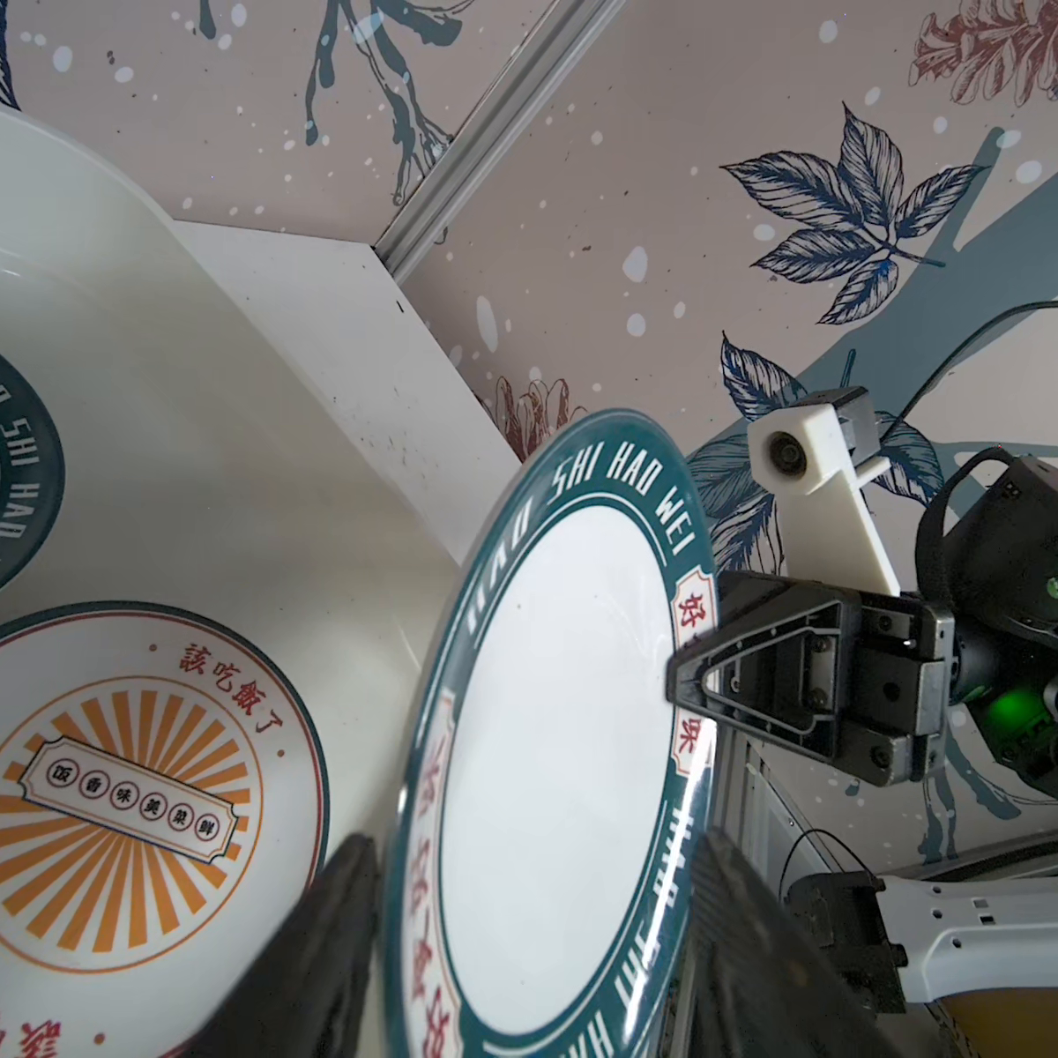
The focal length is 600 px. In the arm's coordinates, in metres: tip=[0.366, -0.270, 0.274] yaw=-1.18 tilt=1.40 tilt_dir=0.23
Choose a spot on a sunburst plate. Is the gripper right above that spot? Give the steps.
Sunburst plate: pixel (75, 825)
Spot straight below the gripper: (438, 903)
Error right in the picture ≈ -0.034 m
Error up in the picture ≈ 0.072 m
Picture right, in the arm's axes = (cos(yaw), sin(yaw)) = (cos(-1.18), sin(-1.18)) = (0.381, -0.925)
Picture up, in the arm's axes = (-sin(yaw), cos(yaw)) = (0.925, 0.381)
Move = error right · picture right + error up · picture up = -0.034 · (0.381, -0.925) + 0.072 · (0.925, 0.381) = (0.054, 0.059) m
Target = tip + move = (0.366, -0.270) + (0.054, 0.059) = (0.420, -0.211) m
Distance to move = √(0.054² + 0.059²) = 0.080 m
Lined up (within 0.02 m)? 0.080 ≥ 0.02, so no
